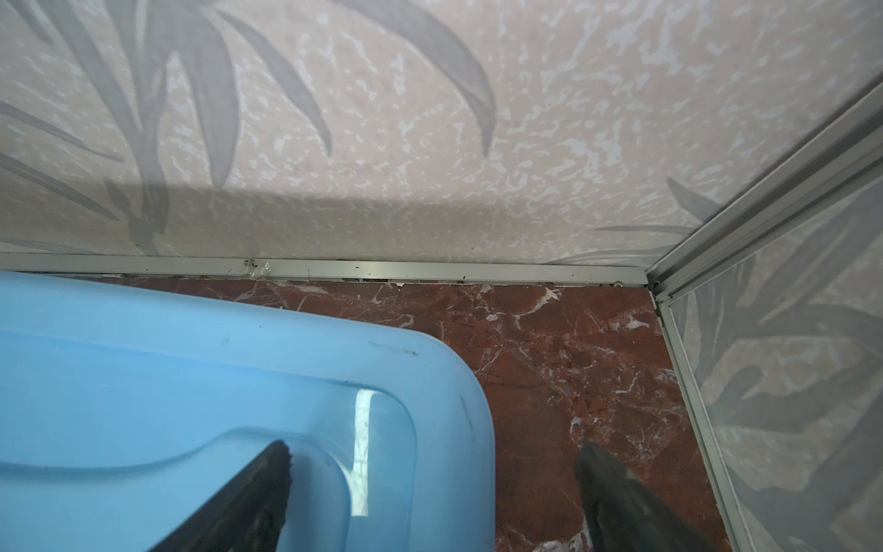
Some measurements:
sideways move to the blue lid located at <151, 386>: 104 mm left
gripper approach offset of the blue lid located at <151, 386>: 28 mm
